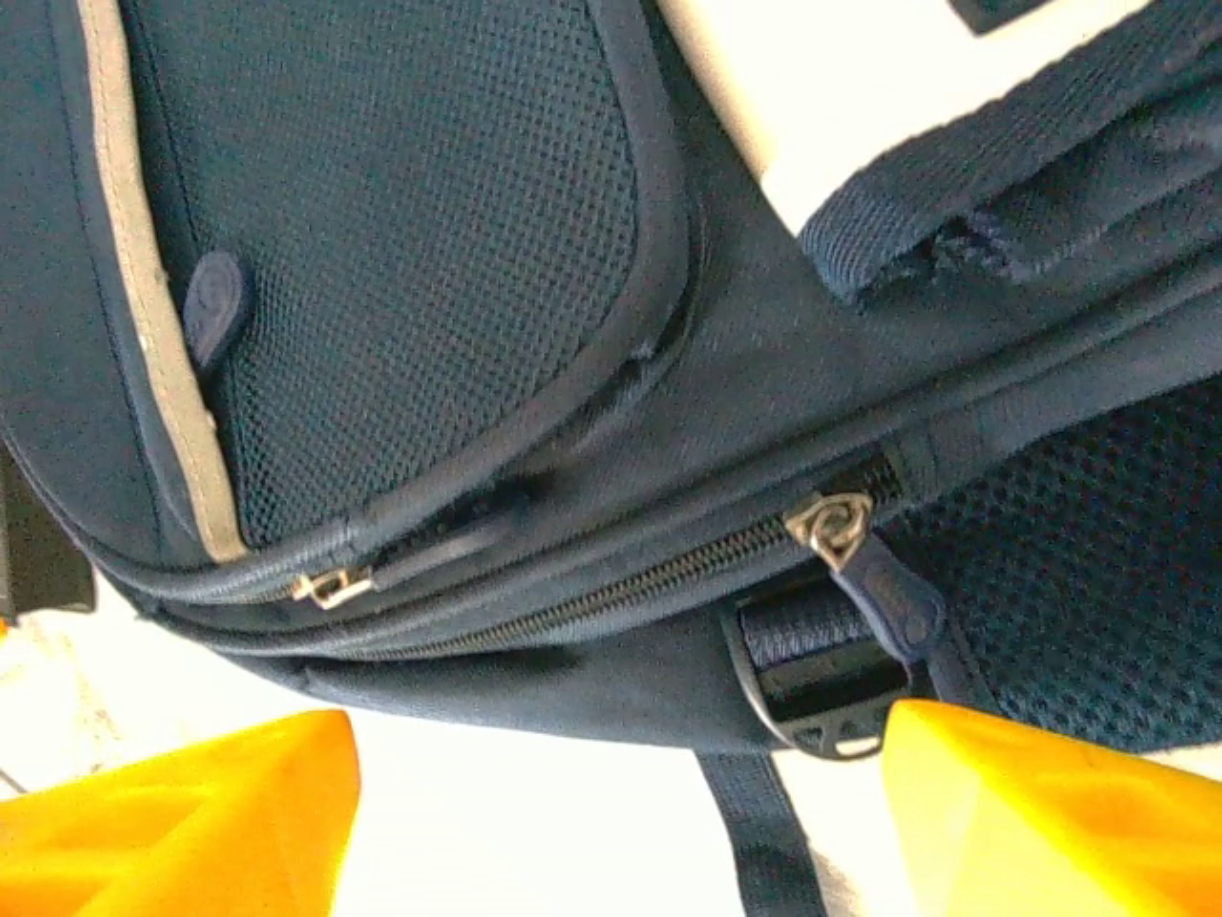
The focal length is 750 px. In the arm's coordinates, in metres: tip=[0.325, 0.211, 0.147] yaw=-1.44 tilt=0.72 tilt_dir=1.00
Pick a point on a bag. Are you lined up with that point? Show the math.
Bag: pixel (430, 371)
Spot straight below the gripper: (794, 640)
Gap right in the image ≈ -0.041 m
Gap up in the image ≈ 0.051 m
Image right, in the arm's axes = (cos(yaw), sin(yaw)) = (cos(-1.44), sin(-1.44)) = (0.130, -0.991)
Image up, in the arm's axes = (-sin(yaw), cos(yaw)) = (0.991, 0.130)
Move = gap right × image right + gap up × image up = -0.041 × (0.130, -0.991) + 0.051 × (0.991, 0.130) = (0.045, 0.047) m
New position = tip + move = (0.325, 0.211) + (0.045, 0.047) = (0.370, 0.258) m
Distance to move = √(0.045² + 0.047²) = 0.065 m
Lined up (within 0.02 m)? 0.065 ≥ 0.02, so no
